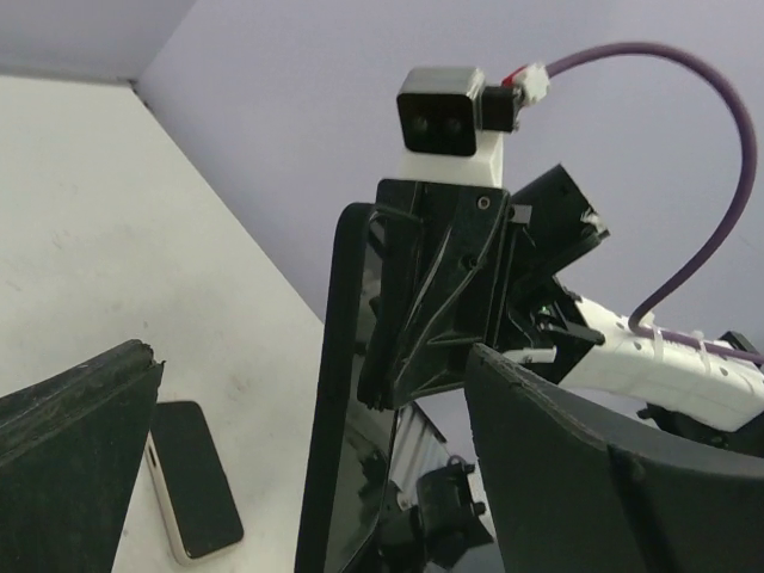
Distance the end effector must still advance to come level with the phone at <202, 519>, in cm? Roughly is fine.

about 5 centimetres

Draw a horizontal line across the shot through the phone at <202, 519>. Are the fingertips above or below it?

above

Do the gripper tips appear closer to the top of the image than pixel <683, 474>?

yes

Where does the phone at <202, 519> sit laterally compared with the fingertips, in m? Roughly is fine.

left: 0.10 metres

